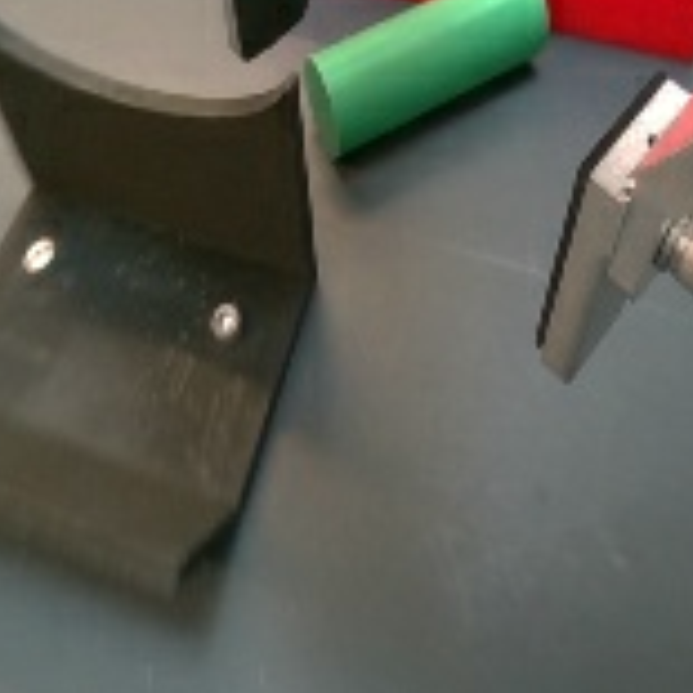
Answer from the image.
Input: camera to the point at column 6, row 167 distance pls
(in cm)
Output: 29.5 cm
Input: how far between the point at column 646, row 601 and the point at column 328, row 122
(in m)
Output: 0.171 m
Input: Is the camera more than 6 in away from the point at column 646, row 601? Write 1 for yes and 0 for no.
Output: 1
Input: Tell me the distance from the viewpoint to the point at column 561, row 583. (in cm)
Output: 21.4 cm
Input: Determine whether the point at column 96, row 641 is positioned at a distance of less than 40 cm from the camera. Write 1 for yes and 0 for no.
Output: 1
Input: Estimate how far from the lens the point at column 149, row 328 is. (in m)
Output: 0.250 m
